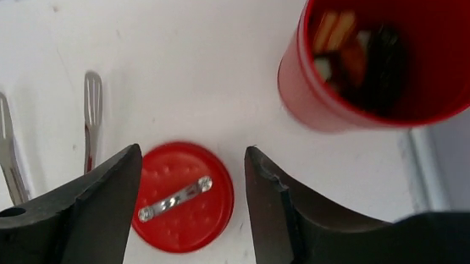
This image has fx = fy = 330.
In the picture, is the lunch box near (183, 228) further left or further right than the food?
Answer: left
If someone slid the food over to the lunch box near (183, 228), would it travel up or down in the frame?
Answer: down
